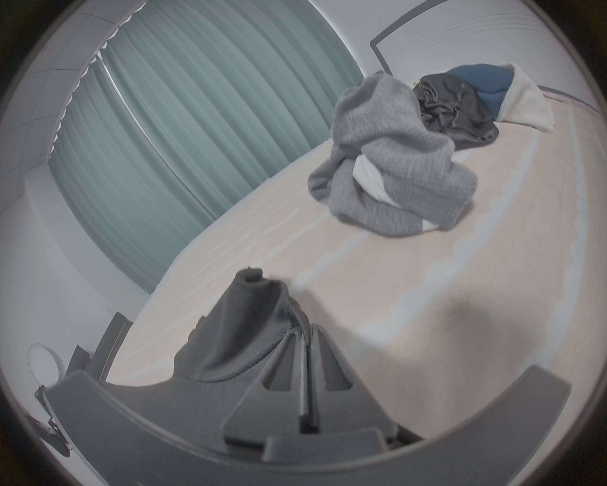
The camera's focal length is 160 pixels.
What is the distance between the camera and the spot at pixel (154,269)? 1478 millimetres
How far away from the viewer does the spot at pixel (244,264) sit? 239 millimetres
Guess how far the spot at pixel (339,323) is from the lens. 97 millimetres
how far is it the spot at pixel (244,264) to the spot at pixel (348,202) 176 millimetres
